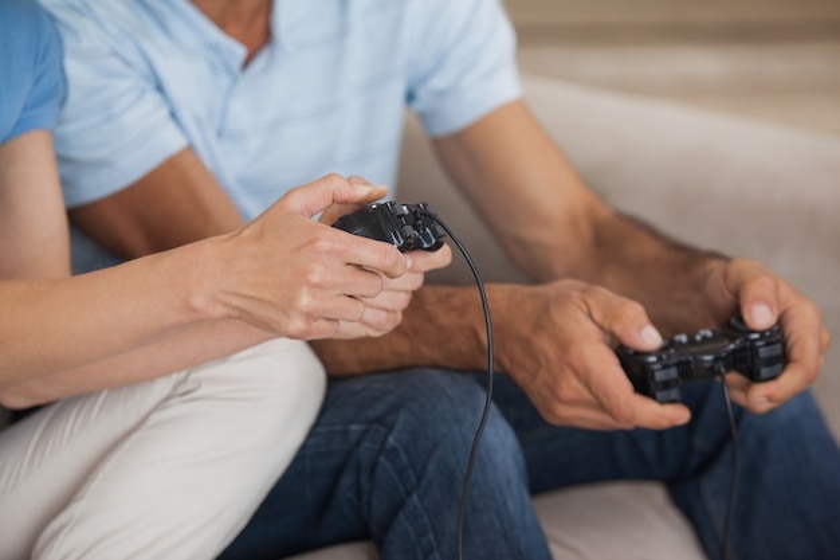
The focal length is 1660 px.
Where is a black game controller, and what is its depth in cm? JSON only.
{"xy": [705, 359], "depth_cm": 154.6}
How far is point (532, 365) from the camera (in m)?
1.640
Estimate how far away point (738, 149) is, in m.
2.034
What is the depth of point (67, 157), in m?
1.686
